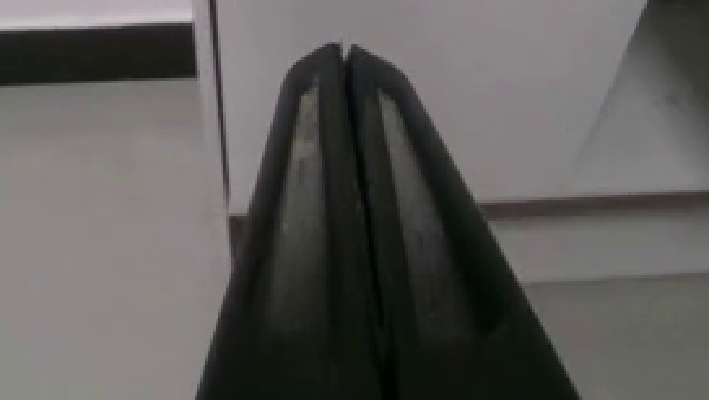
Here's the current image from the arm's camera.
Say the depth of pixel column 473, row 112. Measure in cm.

43.4 cm.

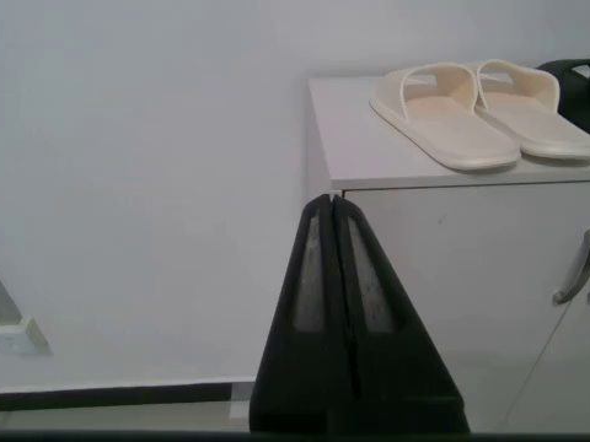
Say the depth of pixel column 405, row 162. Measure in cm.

26.6 cm.

